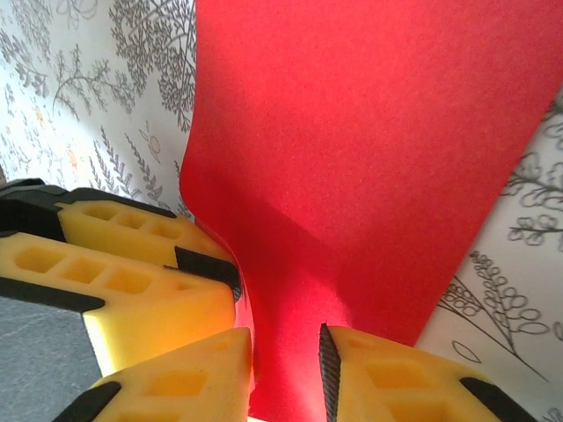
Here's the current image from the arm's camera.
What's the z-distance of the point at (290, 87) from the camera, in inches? It's roughly 3.5 in from the lens.
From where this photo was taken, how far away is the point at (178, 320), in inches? Close to 3.6 in.
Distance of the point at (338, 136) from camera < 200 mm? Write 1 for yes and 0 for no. 1
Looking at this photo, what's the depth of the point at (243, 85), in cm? 9.9 cm.
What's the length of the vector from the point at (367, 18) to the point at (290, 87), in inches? About 1.0 in.
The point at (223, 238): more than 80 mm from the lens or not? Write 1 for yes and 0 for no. 1
